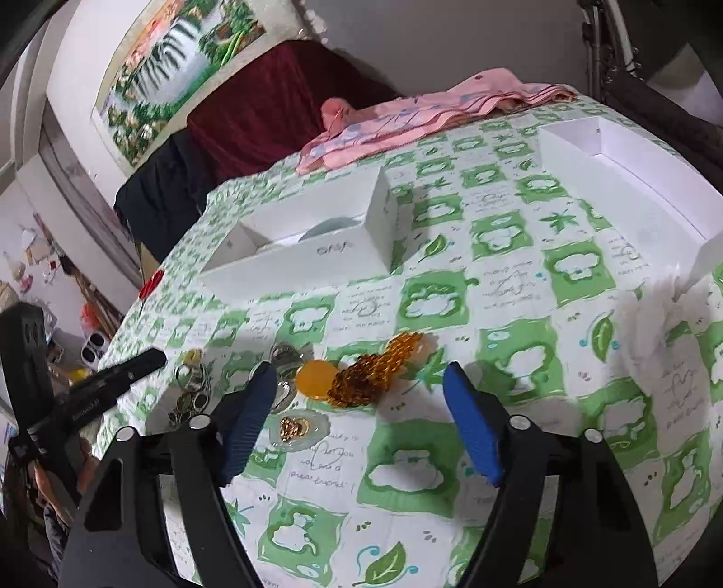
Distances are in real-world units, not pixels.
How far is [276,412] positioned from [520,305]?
0.15m

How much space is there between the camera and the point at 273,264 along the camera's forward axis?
0.684 feet

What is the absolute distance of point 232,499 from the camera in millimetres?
119

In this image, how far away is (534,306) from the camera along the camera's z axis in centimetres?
12.7

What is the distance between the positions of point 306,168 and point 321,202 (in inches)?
8.58

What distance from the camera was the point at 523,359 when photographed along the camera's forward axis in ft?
0.37

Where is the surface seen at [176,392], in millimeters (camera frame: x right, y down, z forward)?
(-172, 90, 208)

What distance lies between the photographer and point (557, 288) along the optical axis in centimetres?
12.6

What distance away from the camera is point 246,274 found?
0.23 m

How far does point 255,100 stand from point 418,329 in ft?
2.21

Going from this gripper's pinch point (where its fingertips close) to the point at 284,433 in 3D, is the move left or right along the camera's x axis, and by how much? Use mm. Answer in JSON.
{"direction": "left", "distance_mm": 44}

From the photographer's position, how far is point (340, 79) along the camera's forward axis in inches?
21.43

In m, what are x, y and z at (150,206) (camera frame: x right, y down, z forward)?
(-0.823, -0.357, 0.826)

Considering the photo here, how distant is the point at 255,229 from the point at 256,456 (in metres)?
0.25

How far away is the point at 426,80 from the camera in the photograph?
56.8 cm

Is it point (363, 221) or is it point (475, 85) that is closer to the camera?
point (363, 221)

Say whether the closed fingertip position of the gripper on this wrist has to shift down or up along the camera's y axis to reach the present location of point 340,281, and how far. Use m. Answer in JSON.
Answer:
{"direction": "up", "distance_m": 0.048}

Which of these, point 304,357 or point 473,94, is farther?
point 473,94

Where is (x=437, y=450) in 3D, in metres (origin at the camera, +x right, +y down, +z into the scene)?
(0.034, 0.067, 0.105)

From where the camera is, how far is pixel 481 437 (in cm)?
7.4

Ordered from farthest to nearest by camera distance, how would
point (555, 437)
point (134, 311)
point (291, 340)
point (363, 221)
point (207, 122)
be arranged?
point (207, 122), point (134, 311), point (291, 340), point (363, 221), point (555, 437)

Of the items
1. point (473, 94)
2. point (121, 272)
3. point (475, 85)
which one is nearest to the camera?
point (473, 94)

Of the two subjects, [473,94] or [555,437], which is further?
[473,94]

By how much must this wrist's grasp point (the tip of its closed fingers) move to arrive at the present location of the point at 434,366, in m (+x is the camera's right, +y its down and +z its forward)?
(0.036, -0.001, 0.004)

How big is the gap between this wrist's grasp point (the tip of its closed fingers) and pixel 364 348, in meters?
0.03

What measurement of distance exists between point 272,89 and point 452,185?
533mm

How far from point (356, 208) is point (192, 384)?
225mm
